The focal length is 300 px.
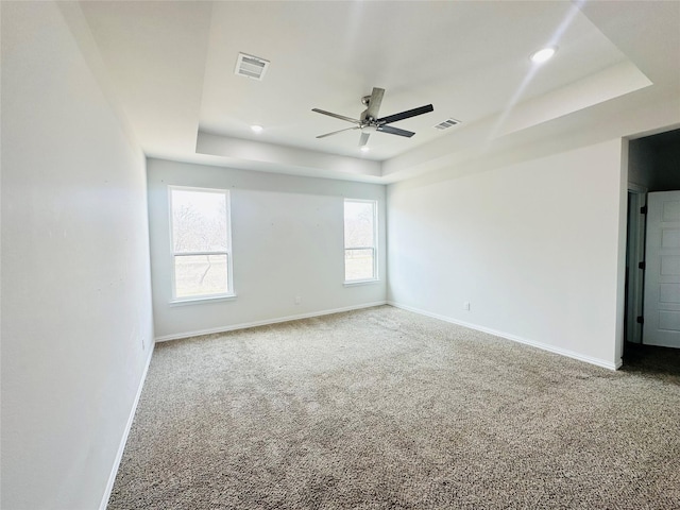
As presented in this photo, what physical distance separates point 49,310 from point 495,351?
4.04 m

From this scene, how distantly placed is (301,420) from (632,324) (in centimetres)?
446

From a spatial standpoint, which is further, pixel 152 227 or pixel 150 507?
pixel 152 227

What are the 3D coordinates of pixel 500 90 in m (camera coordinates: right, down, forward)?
(1.54, -1.57, 2.88)

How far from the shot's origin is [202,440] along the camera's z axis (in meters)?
2.12

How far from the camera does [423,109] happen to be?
8.39 feet

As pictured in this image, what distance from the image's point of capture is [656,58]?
6.73ft

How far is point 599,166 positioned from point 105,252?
14.6 ft

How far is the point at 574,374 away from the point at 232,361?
3621mm

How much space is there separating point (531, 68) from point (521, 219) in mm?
1911

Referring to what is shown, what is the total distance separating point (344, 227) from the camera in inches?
225

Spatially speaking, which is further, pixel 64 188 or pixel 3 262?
pixel 64 188

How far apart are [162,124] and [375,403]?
3218 mm

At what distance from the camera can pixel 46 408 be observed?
103 centimetres

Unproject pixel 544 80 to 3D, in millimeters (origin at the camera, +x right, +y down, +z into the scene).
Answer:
(1837, -1570, 2703)

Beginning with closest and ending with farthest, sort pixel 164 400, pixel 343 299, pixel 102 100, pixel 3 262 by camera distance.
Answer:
1. pixel 3 262
2. pixel 102 100
3. pixel 164 400
4. pixel 343 299

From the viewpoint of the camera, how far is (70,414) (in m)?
1.23

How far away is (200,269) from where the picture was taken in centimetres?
447

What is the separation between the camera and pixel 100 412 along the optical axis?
5.28 ft

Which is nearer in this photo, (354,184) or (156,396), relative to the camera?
(156,396)

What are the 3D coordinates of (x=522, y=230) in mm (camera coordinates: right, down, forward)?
(2354, -323, 3887)

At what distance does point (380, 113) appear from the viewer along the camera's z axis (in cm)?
332

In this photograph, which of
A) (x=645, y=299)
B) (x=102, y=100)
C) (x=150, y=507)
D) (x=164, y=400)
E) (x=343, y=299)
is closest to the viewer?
(x=150, y=507)
